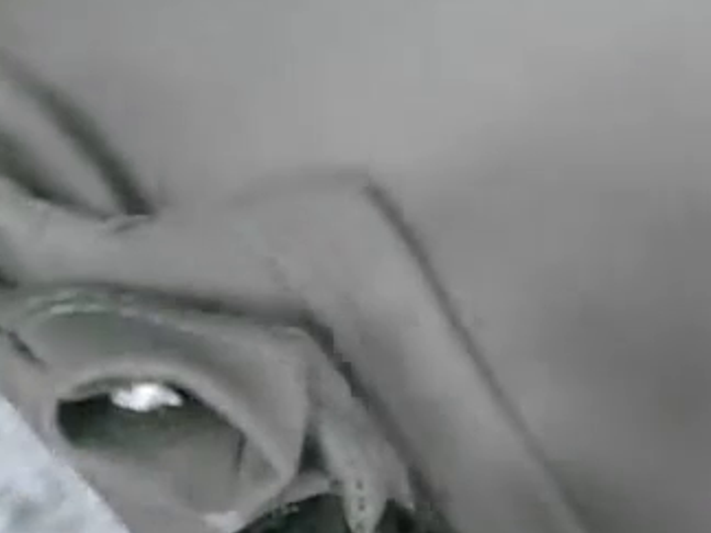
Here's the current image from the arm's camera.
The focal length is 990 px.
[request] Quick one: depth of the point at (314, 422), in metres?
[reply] 0.141
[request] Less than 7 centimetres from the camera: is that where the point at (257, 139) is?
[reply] no
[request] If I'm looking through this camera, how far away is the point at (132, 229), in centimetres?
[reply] 14.0
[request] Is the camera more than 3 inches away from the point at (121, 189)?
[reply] yes
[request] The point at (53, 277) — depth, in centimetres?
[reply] 13.8
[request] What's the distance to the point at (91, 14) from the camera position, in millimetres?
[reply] 140
